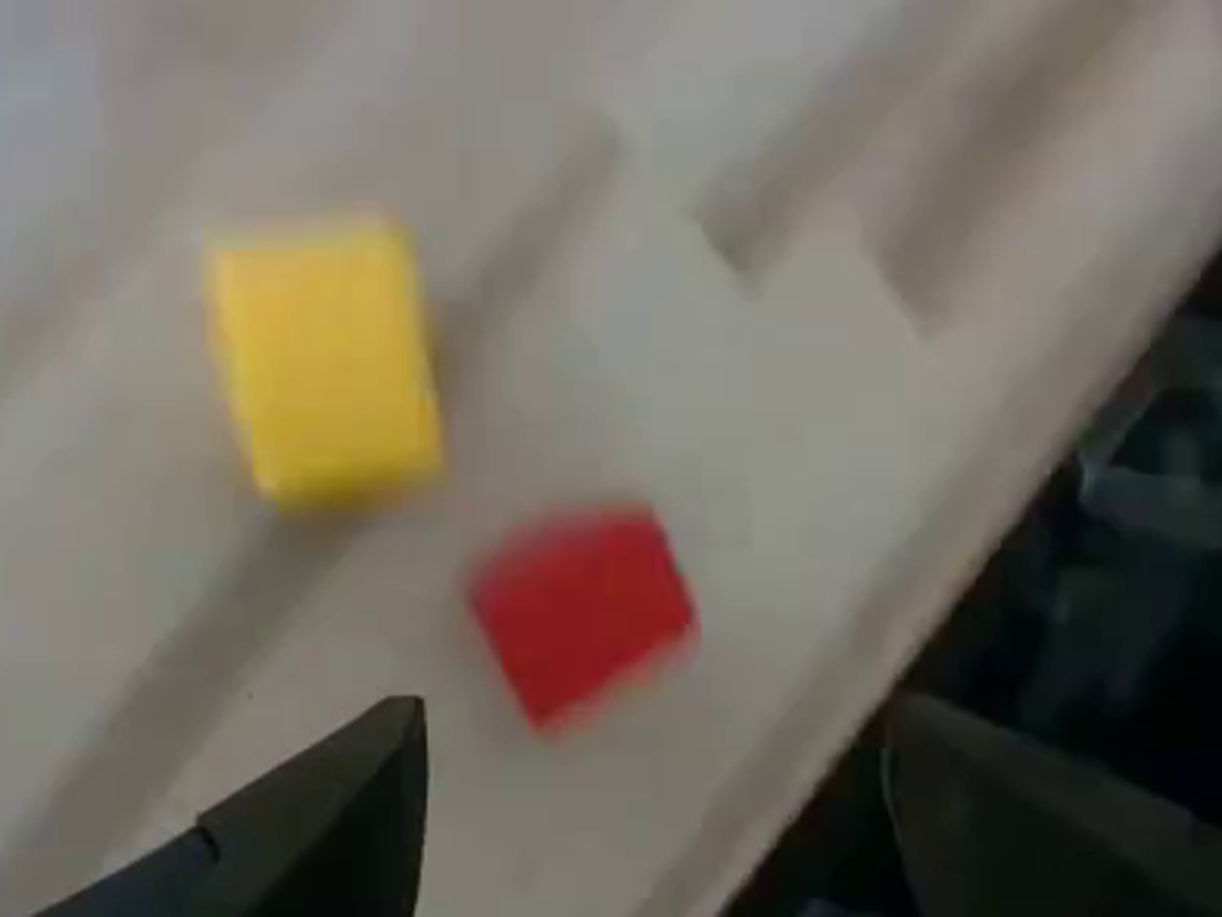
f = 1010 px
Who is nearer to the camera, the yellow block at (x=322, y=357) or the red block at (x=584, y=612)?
The yellow block.
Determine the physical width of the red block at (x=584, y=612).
3.7 centimeters.
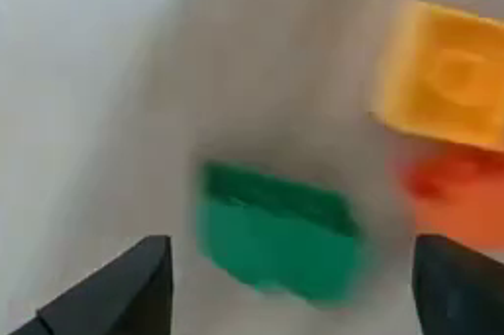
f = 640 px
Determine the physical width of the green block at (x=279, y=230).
3.3 centimeters.
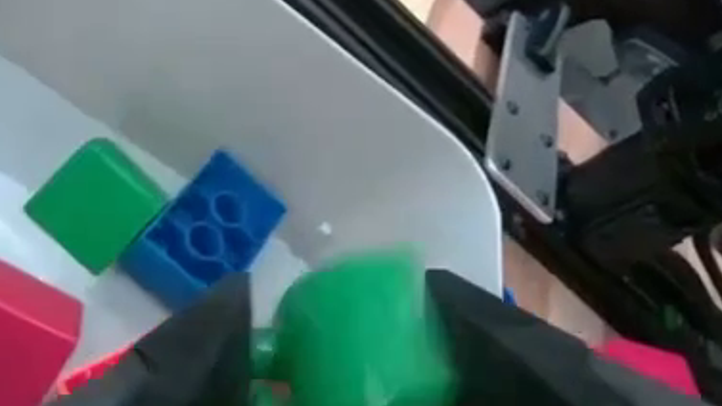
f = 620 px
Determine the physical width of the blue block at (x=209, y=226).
3.1 centimeters.
